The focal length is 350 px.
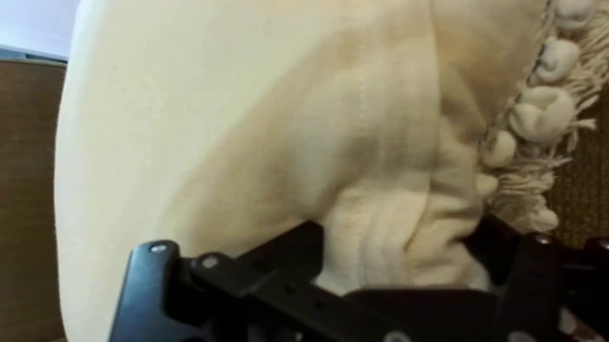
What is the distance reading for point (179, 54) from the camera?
157 mm

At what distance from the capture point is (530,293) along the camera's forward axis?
0.085 metres

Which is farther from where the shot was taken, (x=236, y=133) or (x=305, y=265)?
(x=236, y=133)

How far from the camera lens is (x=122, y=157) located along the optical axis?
18.4 centimetres

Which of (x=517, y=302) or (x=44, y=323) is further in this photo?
(x=44, y=323)

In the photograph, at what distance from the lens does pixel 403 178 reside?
10.7 centimetres

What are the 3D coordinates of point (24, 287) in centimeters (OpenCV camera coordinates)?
(-51.1, 21.1, 63.4)

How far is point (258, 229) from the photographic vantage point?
0.423 ft

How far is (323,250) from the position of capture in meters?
0.121

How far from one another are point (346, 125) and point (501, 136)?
51 millimetres

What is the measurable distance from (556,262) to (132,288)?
0.380ft

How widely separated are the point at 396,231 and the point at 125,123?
15.1cm

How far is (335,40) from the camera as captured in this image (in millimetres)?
106

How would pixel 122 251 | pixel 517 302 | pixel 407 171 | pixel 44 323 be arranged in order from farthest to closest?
pixel 44 323, pixel 122 251, pixel 407 171, pixel 517 302

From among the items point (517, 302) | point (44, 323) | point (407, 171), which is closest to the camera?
point (517, 302)

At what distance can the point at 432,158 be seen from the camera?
10.4 centimetres

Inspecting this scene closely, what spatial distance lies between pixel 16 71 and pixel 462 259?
81.0 centimetres

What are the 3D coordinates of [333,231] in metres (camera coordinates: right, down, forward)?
(0.009, 0.020, 0.117)

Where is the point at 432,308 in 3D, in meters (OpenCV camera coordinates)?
(0.032, 0.035, 0.088)

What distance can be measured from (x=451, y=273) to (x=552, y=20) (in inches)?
3.30

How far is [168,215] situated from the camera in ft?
0.490

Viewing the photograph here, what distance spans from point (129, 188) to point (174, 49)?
0.074 metres

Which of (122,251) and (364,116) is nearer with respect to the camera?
(364,116)
